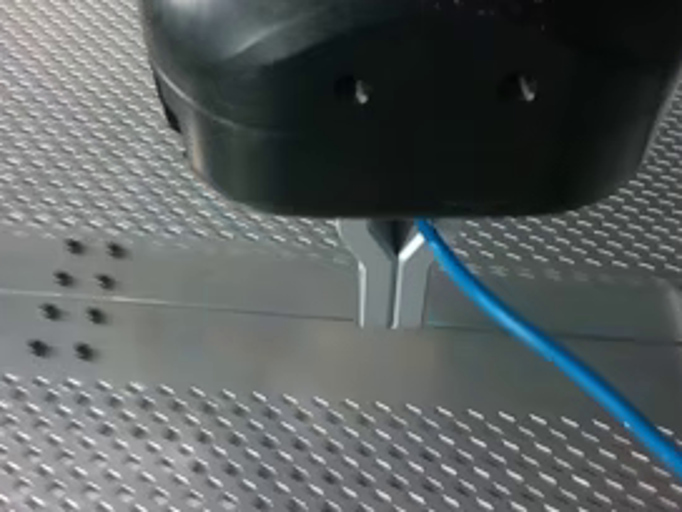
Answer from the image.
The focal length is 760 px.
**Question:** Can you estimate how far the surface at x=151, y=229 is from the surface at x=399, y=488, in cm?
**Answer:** 27.1

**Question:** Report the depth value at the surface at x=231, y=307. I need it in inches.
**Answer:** 21.1

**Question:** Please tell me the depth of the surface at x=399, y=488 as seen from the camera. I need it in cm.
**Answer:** 45.6

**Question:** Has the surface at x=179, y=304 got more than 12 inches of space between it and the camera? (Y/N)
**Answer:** Y

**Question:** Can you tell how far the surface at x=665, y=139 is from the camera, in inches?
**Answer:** 26.9

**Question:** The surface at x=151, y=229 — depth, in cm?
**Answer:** 58.0

